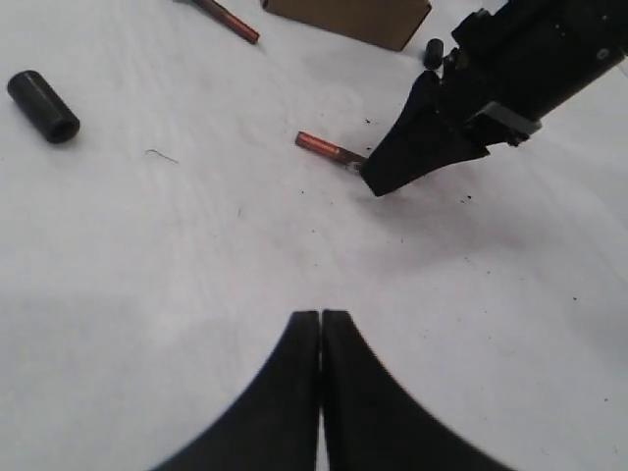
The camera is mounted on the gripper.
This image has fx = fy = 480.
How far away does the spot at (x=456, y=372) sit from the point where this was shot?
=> 26.9 cm.
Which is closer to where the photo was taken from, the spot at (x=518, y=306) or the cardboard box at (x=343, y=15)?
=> The spot at (x=518, y=306).
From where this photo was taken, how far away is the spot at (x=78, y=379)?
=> 18.4 cm.
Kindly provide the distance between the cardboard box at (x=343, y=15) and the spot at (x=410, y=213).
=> 19.8 cm.
